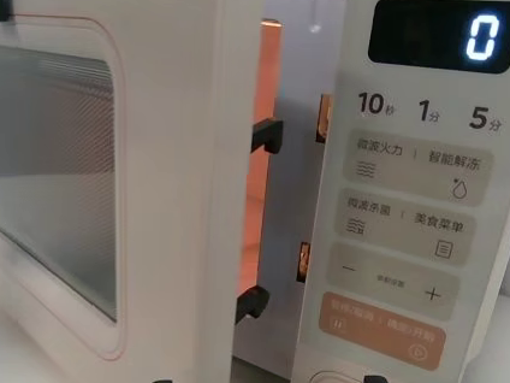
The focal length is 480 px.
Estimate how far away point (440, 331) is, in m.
0.213
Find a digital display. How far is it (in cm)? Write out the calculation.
Pixel: (448, 34)
Edge pixels: (444, 67), (447, 0)
Apparent size = sqrt((447 - 444)**2 + (67 - 0)**2) = 67 px
Real size ~ 2.4 cm
Distance from the camera = focal length * real size / apparent size = 480 * 2.4 / 67 = 17.2 cm
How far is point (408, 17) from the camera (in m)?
0.184
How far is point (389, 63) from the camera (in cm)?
19.3
